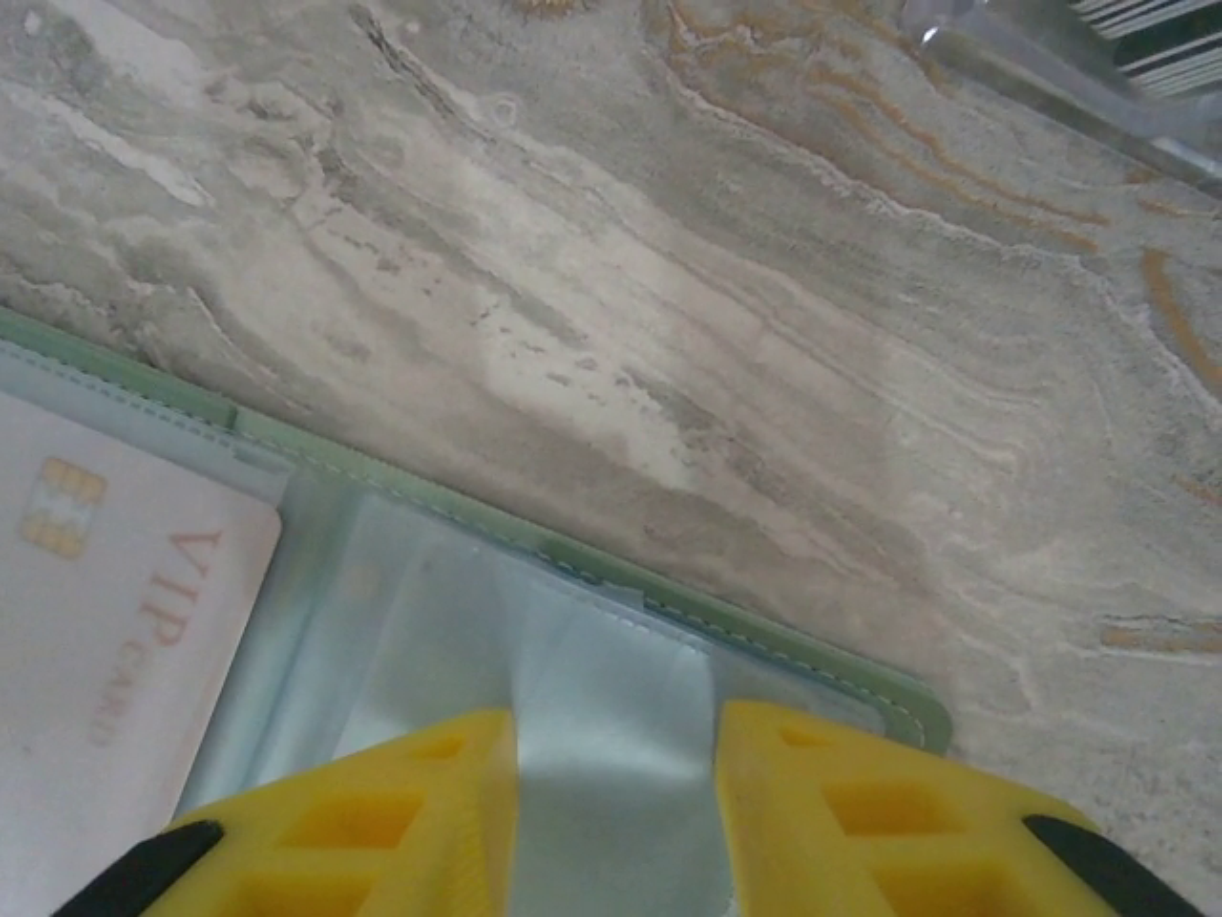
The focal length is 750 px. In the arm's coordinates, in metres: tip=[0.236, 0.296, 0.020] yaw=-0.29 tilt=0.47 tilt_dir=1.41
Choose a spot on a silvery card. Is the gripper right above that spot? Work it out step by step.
Silvery card: pixel (119, 650)
Spot straight below the gripper: (624, 727)
Error right in the image ≈ -0.068 m
Error up in the image ≈ 0.011 m
Image right, in the arm's axes = (cos(yaw), sin(yaw)) = (cos(-0.29), sin(-0.29)) = (0.958, -0.286)
Image up, in the arm's axes = (-sin(yaw), cos(yaw)) = (0.286, 0.958)
Move = error right × image right + error up × image up = -0.068 × (0.958, -0.286) + 0.011 × (0.286, 0.958) = (-0.062, 0.030) m
Target = tip + move = (0.236, 0.296) + (-0.062, 0.030) = (0.174, 0.326) m
Distance to move = √((-0.062)² + 0.030²) = 0.069 m
Lined up (within 0.02 m)? 0.069 ≥ 0.02, so no
